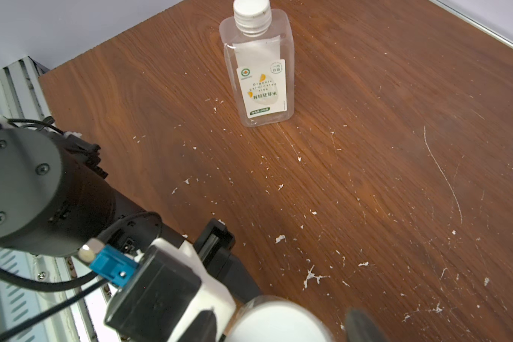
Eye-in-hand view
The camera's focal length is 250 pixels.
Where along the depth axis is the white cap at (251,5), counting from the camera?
approximately 10.6 in
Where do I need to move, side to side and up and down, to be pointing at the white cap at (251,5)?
left by 0.9 in and up by 4.8 in
